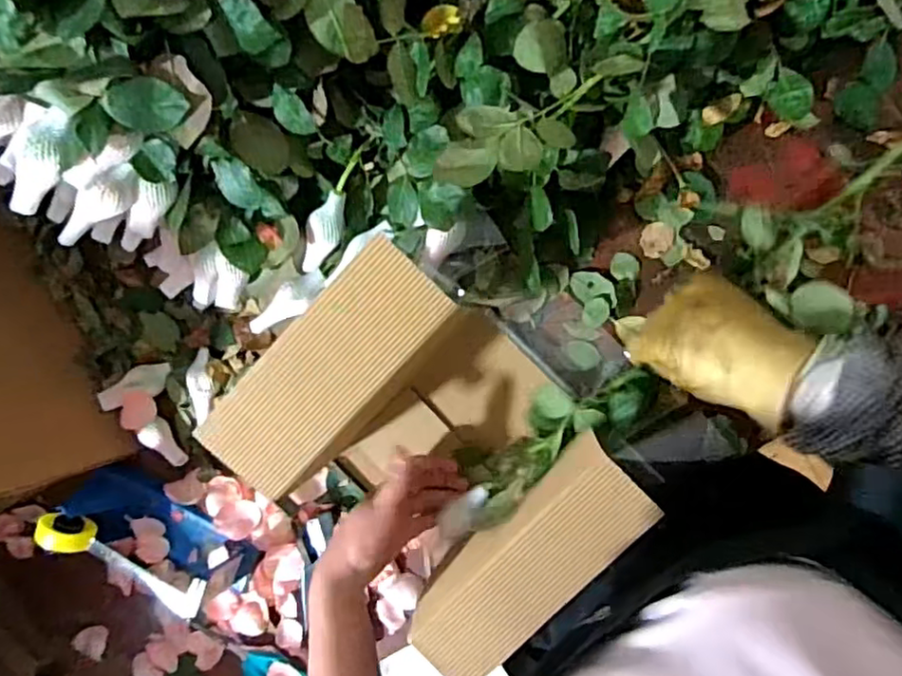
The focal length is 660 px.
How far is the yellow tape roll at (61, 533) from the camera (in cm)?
61.7
